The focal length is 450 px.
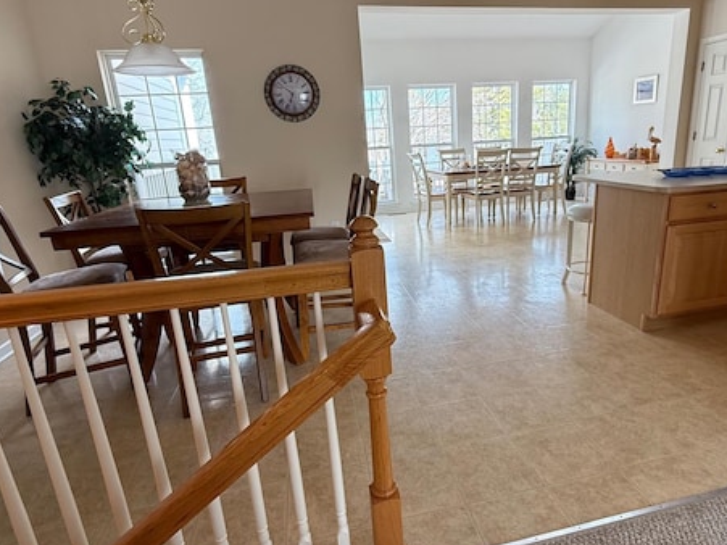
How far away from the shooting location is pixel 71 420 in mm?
2232

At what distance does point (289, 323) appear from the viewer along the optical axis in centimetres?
269

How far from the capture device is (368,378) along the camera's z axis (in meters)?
1.02

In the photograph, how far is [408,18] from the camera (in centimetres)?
579

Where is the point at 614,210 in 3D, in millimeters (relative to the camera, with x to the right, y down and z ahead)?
(1579, -389, 2663)

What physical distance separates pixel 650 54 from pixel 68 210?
22.5 ft

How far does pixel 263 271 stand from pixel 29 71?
3782mm

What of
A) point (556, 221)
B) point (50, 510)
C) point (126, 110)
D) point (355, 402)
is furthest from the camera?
point (556, 221)

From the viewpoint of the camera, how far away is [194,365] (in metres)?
2.56

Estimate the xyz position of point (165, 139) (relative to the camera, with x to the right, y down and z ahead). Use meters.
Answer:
(-1.74, -1.19, 4.16)

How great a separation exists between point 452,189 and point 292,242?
3239 mm

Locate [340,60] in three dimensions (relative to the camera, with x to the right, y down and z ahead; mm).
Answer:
(-186, -1923, 4055)

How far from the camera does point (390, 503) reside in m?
1.13

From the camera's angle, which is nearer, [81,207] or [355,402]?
[355,402]

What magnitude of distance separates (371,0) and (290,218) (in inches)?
109

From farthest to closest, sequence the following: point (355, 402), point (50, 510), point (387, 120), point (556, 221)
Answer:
1. point (387, 120)
2. point (556, 221)
3. point (355, 402)
4. point (50, 510)

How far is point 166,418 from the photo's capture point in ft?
7.17

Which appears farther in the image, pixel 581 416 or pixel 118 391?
pixel 118 391

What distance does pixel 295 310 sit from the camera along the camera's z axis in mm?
2966

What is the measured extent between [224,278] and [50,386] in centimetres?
216

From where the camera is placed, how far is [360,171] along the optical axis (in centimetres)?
439

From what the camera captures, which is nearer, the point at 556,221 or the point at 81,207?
the point at 81,207

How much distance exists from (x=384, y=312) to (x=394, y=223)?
5292 millimetres
